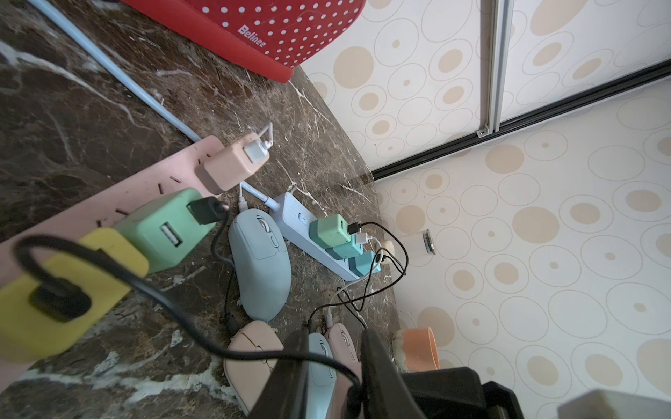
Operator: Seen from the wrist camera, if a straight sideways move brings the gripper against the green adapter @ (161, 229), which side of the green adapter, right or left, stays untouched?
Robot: left
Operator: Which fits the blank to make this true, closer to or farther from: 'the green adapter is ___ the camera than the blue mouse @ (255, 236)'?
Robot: closer to
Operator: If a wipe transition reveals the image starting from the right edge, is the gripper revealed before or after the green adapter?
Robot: before
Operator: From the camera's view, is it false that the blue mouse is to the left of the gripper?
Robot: no
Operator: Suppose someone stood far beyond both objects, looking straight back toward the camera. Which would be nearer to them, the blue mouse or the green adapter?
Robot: the blue mouse
